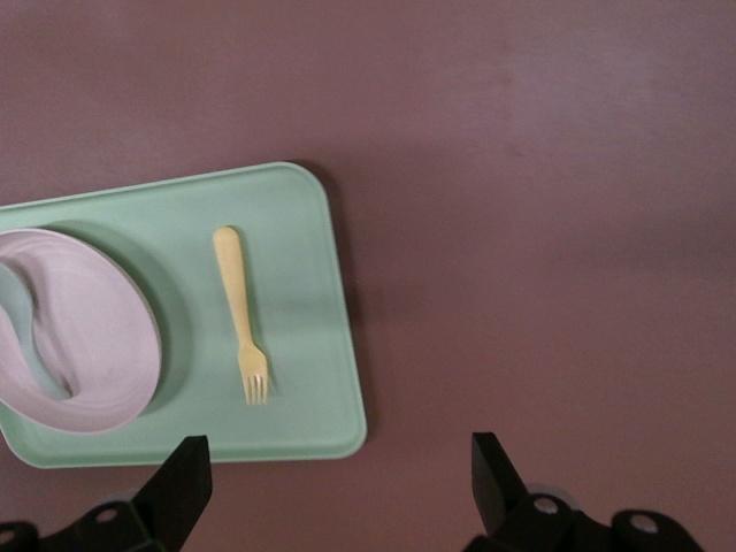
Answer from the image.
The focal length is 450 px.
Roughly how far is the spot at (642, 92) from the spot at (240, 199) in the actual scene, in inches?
11.7 inches
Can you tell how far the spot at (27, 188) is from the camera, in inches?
14.8 inches
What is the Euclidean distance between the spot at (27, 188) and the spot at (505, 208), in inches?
15.6 inches
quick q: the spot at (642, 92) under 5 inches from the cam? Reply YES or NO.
NO
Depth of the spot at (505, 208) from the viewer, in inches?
13.0 inches
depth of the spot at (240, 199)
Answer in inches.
13.9 inches
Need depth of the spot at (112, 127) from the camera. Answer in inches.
13.8 inches
